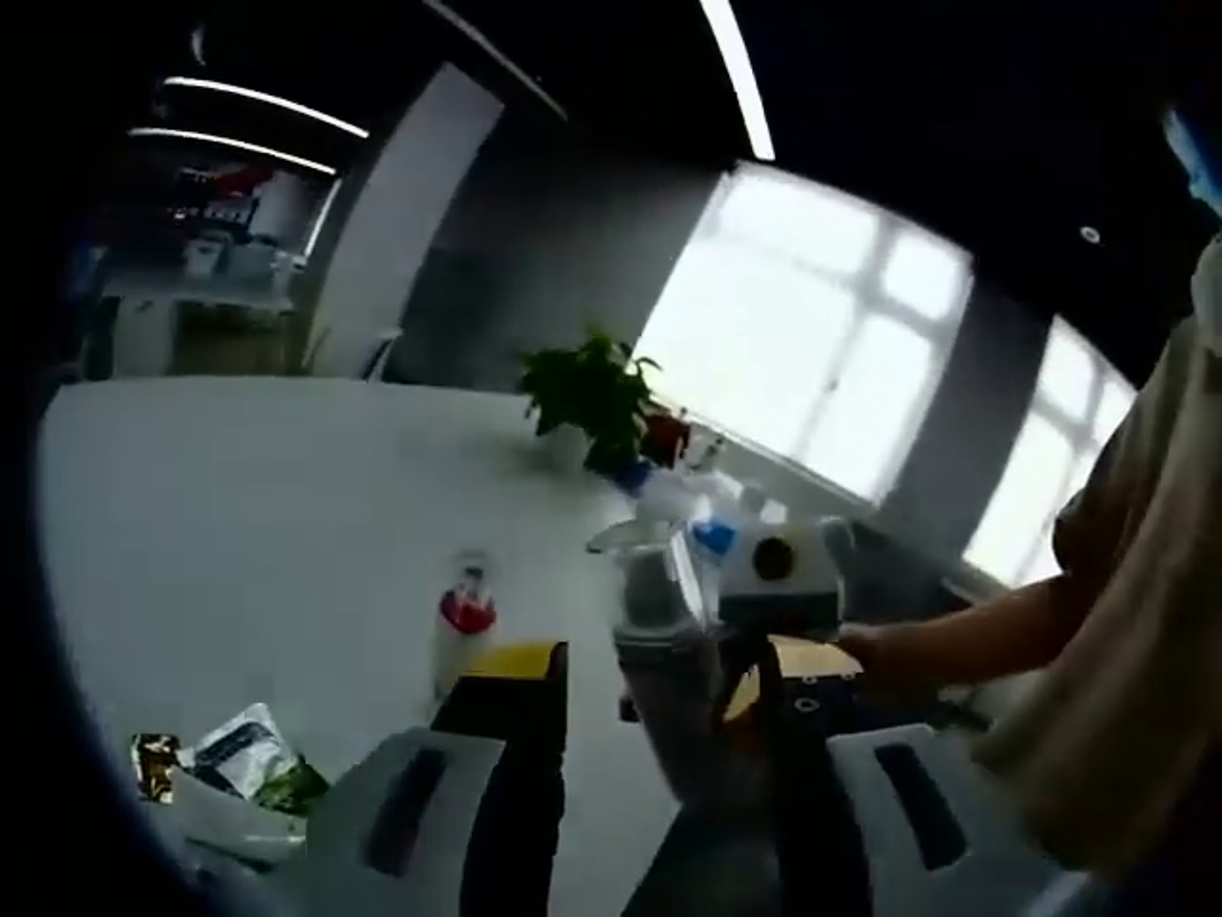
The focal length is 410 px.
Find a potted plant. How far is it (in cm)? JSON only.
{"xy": [587, 390], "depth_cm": 98.1}
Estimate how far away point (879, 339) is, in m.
1.973
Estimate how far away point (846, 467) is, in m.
2.099
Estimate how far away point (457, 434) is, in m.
0.945
